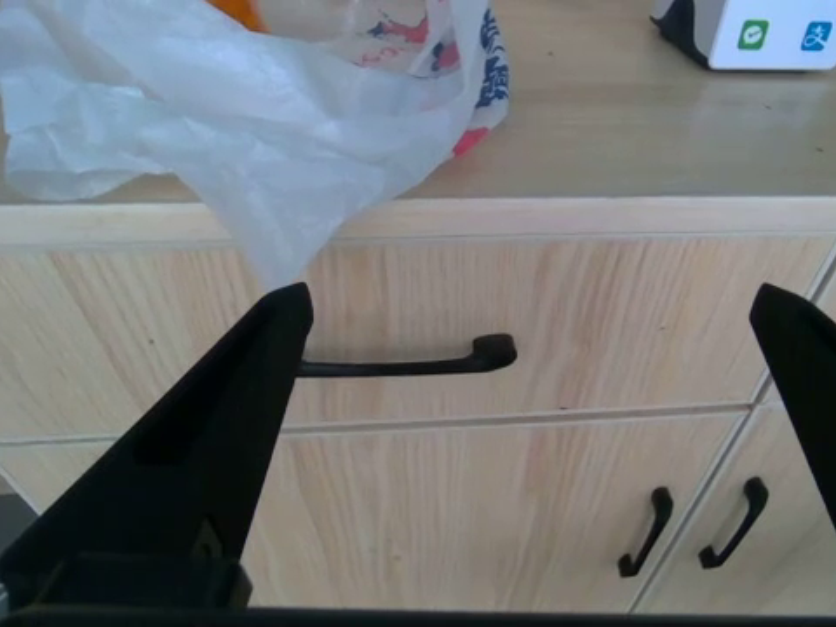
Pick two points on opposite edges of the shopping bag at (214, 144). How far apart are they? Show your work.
True size ≈ 15.3 cm
Edge pixels: (7, 144), (471, 144)
Size in pixels = 471 - 7 = 464 px
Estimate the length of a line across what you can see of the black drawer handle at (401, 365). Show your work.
True size ≈ 9.3 cm
Edge pixels: (320, 377), (516, 349)
Size in pixels = √((516 - 320)² + (377 - 349)²) = 198 px
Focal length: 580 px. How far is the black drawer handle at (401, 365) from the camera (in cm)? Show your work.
Depth = focal length × true size / size in pixels = 580 × 9.3 / 198 = 27.2 cm
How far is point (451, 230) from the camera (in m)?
0.224
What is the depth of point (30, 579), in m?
0.062
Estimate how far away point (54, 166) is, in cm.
17.0
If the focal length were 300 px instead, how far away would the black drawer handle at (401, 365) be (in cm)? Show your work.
Depth = focal length × true size / size in pixels = 300 × 9.3 / 198 = 14.1 cm
